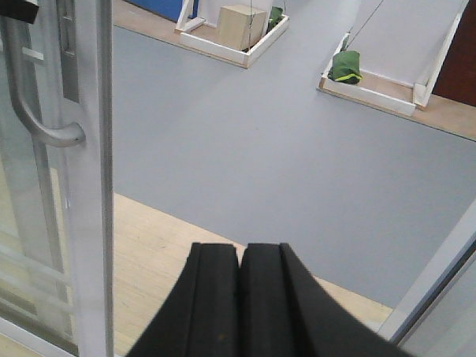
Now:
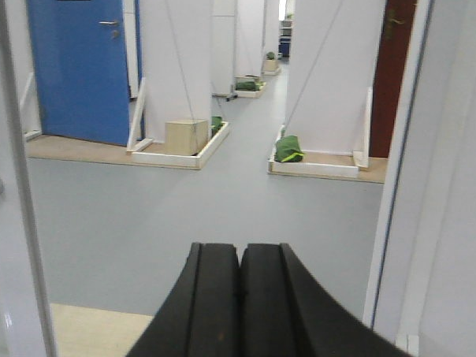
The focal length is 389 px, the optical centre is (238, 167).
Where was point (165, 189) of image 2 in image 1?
[207, 84]
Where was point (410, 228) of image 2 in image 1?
[473, 294]
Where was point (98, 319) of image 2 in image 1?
[124, 209]
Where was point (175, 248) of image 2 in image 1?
[206, 153]
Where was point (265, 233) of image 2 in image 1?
[298, 158]
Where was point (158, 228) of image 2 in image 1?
[193, 126]
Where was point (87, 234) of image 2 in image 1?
[124, 117]
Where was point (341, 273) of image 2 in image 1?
[363, 219]
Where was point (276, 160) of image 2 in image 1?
[329, 77]
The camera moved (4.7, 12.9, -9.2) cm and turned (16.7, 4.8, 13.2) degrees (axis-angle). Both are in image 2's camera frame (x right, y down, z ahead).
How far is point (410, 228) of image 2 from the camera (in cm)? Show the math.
Same point in image 1: (473, 294)
Lens distortion: small
Without the rotation = (473, 294) rotated by (-16.7, -4.8, -13.2) degrees = (494, 363)
Shift in y = 363 - 228 = 135 px
Pixels from centre = 363 - 167 = 196 px
Depth = (focal length * move down - pixels from centre * move ahead) / shift = (389 * 12.9 - 196 * (-9.2)) / 135 = (5018.1 - (-1803.2)) / 135 = 6821.3 / 135 = 50.5 cm
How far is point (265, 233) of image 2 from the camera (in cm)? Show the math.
Same point in image 1: (298, 158)
Lens distortion: small
Without the rotation = (298, 158) rotated by (-16.7, -4.8, -13.2) degrees = (276, 262)
Shift in y = 262 - 233 = 29 px
Pixels from centre = 262 - 167 = 95 px
Depth = (focal length * move down - pixels from centre * move ahead) / shift = (389 * 12.9 - 95 * (-9.2)) / 29 = (5018.1 - (-874)) / 29 = 5892.1 / 29 = 203.2 cm
